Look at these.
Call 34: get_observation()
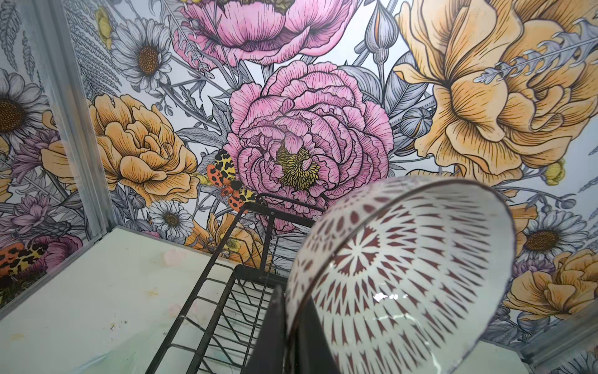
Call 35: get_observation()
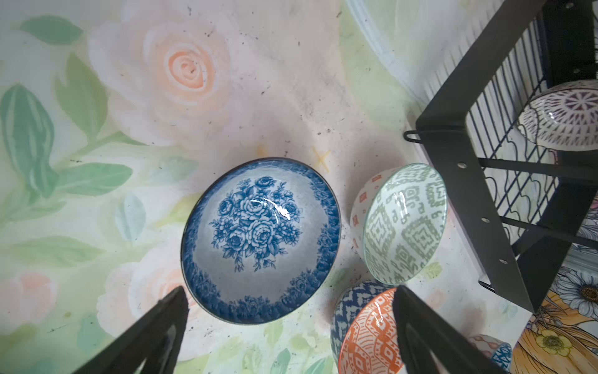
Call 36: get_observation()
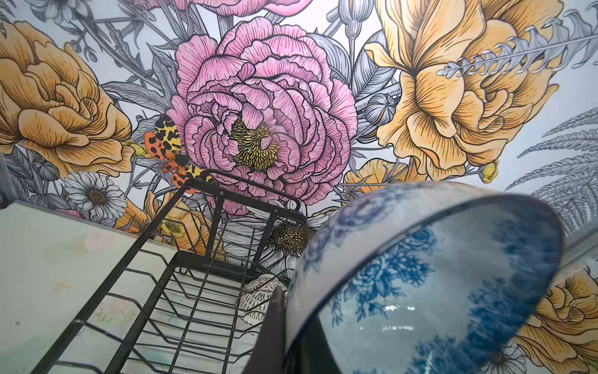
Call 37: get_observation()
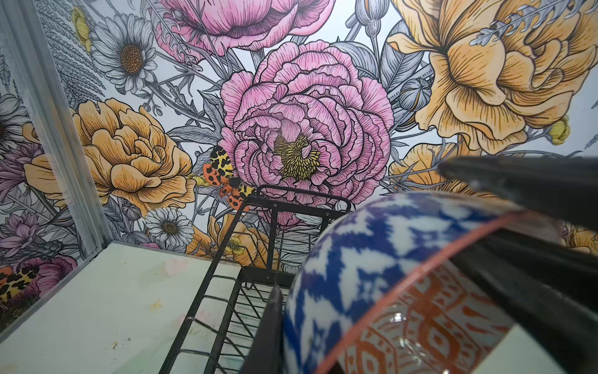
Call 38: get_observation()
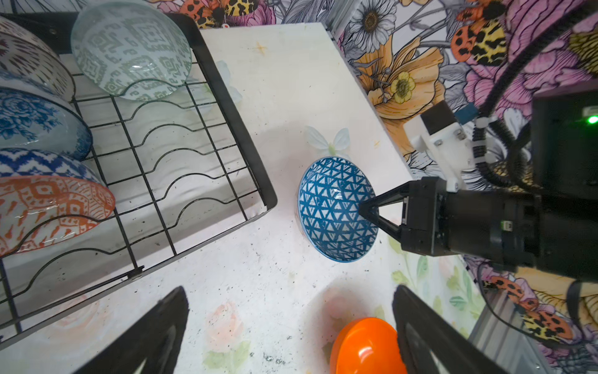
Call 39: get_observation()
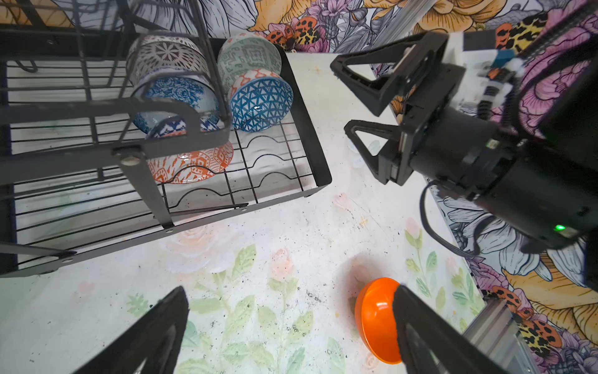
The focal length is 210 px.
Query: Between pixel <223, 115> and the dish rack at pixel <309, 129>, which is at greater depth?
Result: the dish rack at pixel <309, 129>
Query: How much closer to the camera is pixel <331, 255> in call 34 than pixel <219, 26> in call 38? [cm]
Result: 35.7 cm
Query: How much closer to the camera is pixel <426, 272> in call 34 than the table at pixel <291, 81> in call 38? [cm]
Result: 29.6 cm
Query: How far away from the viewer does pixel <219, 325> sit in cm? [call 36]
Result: 39.9 cm
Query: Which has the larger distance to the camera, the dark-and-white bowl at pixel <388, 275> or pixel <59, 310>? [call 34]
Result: pixel <59, 310>
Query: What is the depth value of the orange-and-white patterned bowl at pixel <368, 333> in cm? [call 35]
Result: 27.1 cm
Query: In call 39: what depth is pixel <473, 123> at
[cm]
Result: 16.2 cm
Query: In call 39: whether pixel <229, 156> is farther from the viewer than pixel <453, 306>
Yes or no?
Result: no
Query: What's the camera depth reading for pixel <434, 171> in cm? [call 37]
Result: 40.7 cm
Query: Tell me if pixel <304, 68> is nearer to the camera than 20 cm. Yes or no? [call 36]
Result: no
